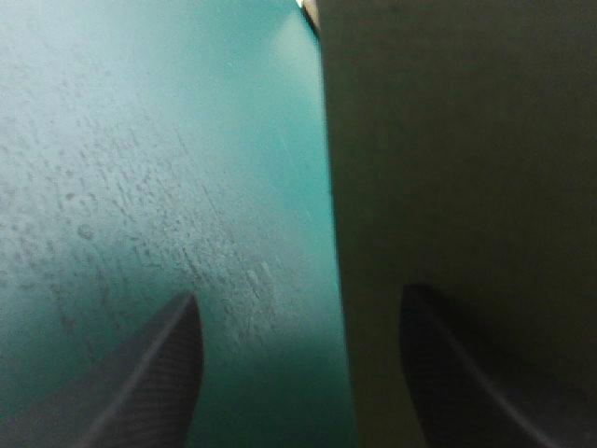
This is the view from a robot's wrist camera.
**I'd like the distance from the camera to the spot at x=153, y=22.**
about 0.410 m

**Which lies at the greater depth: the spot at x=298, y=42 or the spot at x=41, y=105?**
the spot at x=298, y=42

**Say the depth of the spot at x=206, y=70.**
about 0.450 m

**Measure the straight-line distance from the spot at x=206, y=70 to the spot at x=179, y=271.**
about 0.220 m

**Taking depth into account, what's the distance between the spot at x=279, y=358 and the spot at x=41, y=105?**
about 0.241 m

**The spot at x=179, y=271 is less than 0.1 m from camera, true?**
no

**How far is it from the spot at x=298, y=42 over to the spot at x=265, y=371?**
about 0.503 m

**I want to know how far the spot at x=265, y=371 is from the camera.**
about 0.338 m

